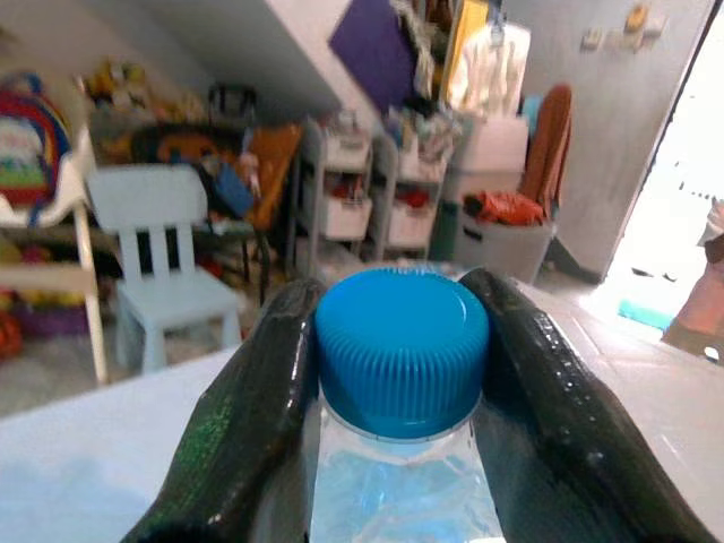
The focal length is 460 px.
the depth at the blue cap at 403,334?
Roughly 0.074 m from the viewpoint.
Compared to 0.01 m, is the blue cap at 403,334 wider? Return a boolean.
True
